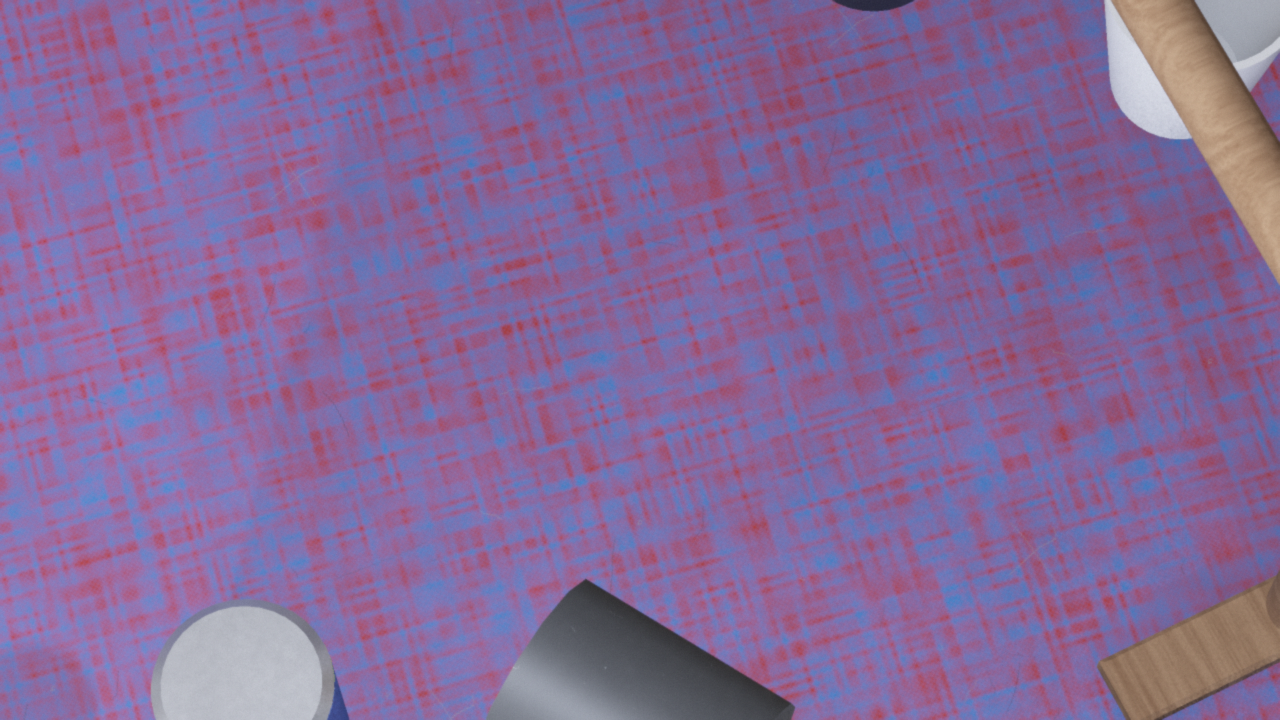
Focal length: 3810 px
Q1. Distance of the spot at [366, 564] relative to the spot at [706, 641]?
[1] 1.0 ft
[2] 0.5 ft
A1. 2

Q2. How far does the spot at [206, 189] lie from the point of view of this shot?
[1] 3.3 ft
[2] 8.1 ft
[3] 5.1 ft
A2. 3

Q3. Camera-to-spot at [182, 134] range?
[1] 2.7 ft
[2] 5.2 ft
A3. 2

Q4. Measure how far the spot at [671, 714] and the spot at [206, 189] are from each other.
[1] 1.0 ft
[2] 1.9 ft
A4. 2

